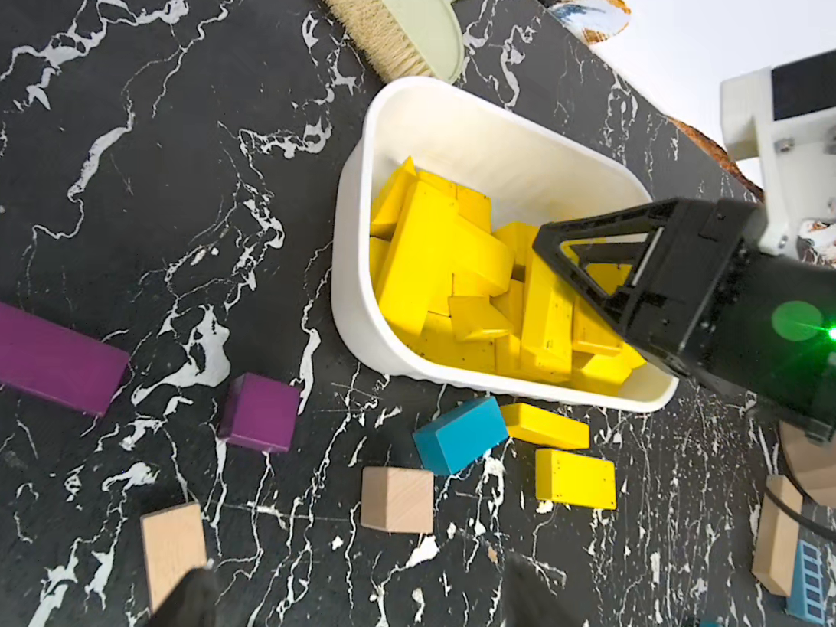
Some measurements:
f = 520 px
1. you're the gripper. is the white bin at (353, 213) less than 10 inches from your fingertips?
yes
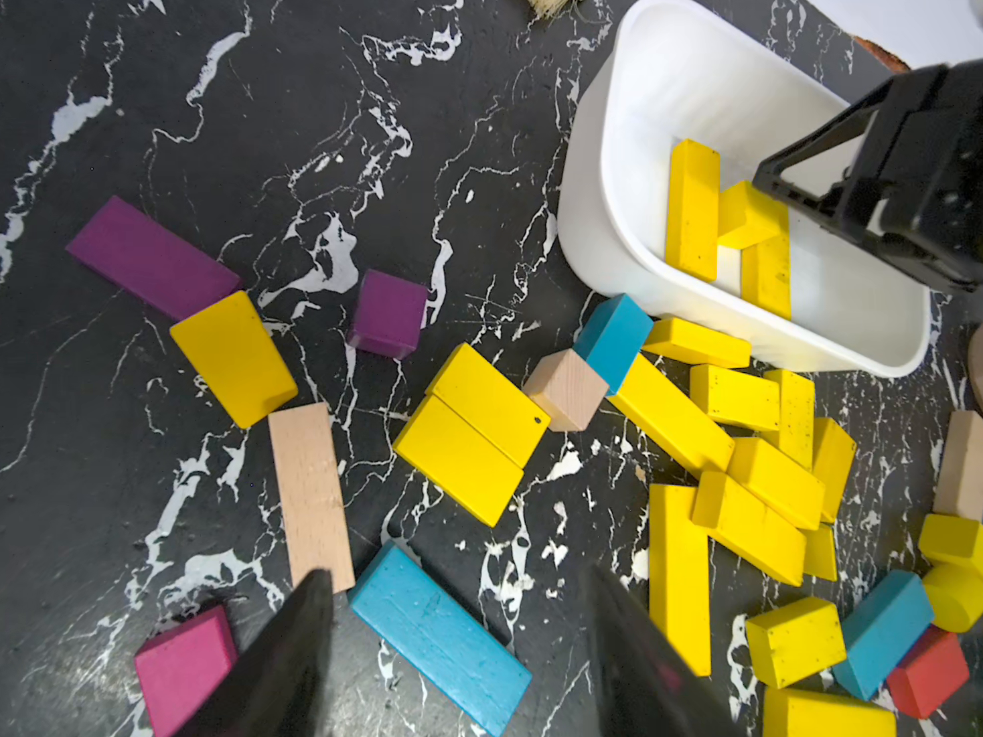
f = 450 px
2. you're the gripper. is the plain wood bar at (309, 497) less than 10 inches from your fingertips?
yes
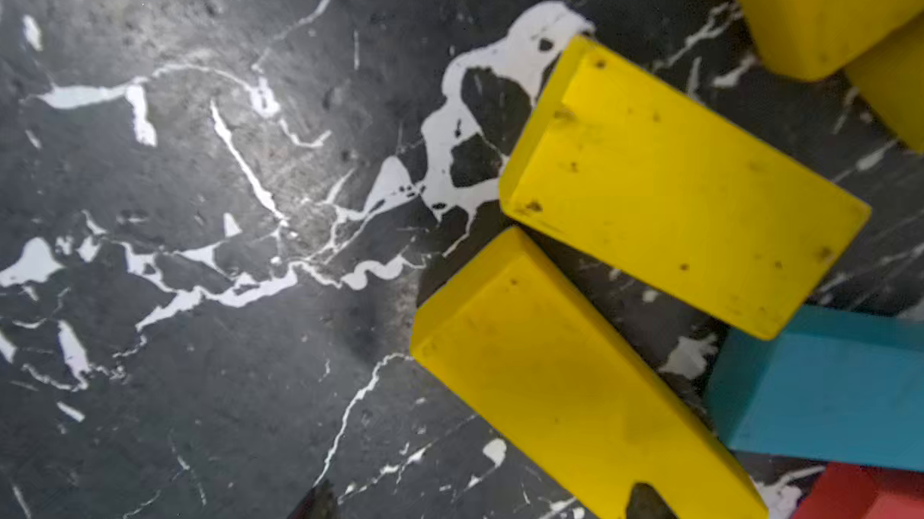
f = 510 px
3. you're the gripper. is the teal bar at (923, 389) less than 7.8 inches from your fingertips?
yes
